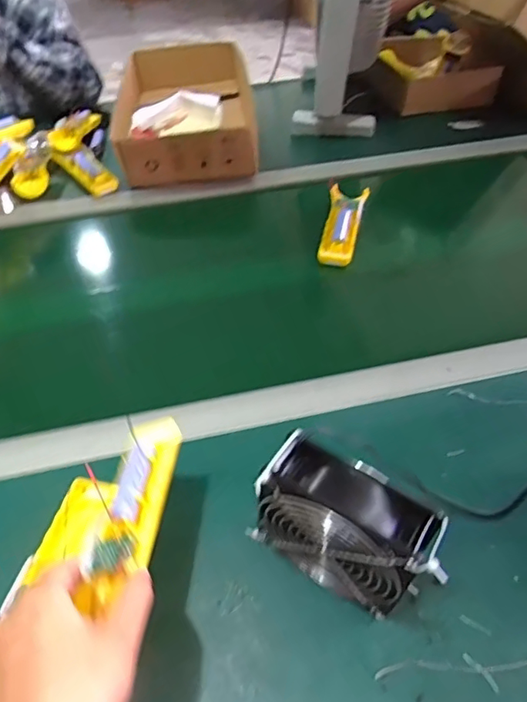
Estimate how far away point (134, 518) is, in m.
0.372
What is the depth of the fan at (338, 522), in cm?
39.5
